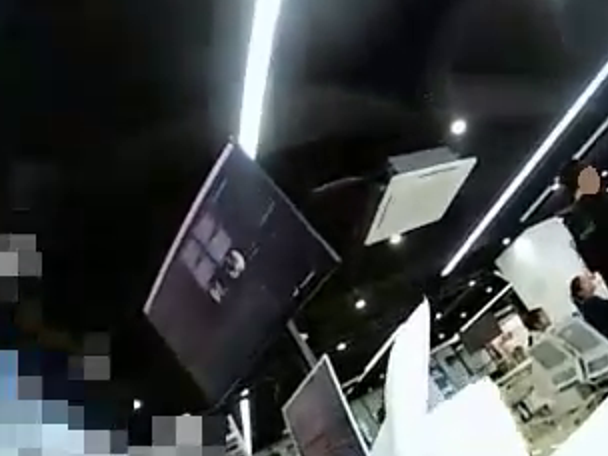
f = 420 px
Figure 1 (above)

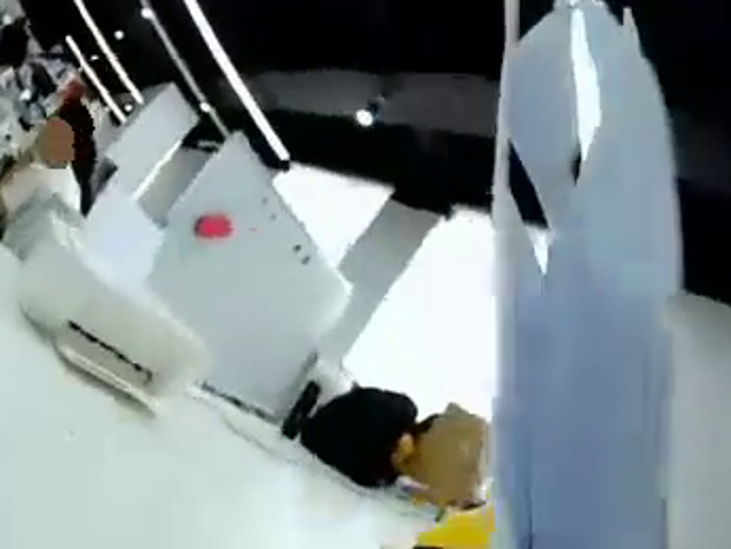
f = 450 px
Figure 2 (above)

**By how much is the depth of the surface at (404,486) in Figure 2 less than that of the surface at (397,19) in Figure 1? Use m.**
0.96

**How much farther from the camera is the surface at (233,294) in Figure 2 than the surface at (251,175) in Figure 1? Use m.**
0.50

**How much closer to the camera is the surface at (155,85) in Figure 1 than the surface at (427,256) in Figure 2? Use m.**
1.28

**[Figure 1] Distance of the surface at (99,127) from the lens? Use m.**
2.16

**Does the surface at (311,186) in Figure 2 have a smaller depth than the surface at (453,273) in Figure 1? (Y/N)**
Y

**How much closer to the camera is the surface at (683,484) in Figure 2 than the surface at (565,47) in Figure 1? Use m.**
1.33

